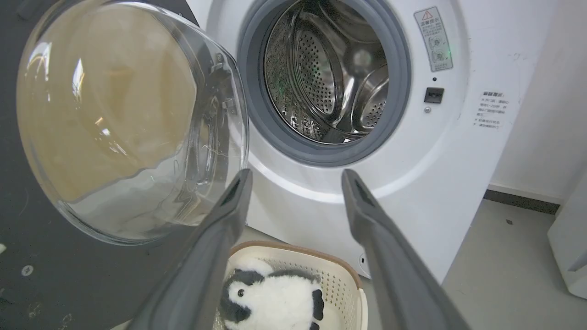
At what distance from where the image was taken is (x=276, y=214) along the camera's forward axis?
61.5cm

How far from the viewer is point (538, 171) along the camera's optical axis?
2.192 ft

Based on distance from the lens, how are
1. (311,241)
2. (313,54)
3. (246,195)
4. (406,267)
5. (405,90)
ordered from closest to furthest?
(406,267), (246,195), (405,90), (311,241), (313,54)

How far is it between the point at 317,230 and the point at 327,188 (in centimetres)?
12.9

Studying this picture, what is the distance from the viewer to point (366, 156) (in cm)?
42.1

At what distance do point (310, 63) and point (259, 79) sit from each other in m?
0.34

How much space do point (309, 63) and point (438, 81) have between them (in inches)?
21.44

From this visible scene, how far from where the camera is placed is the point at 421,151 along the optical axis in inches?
14.25

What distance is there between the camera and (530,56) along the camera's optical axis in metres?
0.23

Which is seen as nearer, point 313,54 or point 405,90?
point 405,90

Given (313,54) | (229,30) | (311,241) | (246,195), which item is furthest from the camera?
(313,54)

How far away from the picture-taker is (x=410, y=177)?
1.255 feet

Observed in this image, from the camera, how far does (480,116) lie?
28.5 cm

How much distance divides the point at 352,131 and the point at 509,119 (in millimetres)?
540

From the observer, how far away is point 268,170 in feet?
1.86

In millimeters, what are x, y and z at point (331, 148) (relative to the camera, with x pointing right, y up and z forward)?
(83, 30, 474)

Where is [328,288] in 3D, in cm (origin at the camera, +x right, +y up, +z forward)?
(8.1, -28.5, 50.3)

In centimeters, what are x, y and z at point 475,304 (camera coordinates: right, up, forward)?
(43.0, -33.5, 50.6)

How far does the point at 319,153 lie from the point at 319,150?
0.55 inches

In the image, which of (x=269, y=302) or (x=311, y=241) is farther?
(x=311, y=241)

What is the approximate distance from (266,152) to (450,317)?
50.9 centimetres

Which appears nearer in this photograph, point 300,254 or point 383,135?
point 383,135

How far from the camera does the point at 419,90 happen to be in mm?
325
